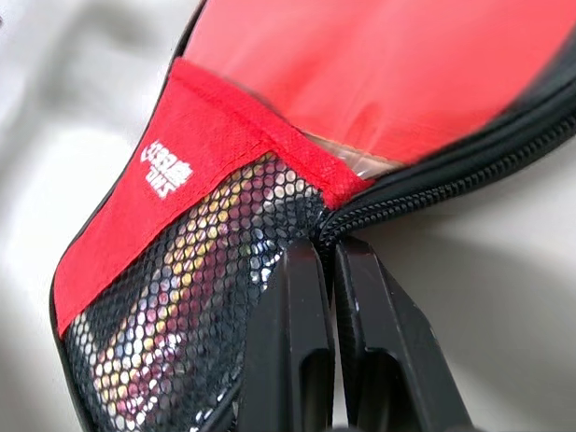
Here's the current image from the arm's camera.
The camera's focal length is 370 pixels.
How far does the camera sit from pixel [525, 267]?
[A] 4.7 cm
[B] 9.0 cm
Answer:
B
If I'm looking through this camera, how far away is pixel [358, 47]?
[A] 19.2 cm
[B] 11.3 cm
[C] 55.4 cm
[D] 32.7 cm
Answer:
B
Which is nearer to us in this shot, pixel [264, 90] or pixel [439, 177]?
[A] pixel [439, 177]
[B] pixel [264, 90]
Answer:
A
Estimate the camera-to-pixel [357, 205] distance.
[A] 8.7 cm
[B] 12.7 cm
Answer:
A
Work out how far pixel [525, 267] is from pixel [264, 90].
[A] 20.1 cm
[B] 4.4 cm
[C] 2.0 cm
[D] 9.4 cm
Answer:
D
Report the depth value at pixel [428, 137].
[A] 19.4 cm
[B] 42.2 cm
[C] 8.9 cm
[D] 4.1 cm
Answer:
C
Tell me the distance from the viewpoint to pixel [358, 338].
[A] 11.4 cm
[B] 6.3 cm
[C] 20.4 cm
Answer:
B
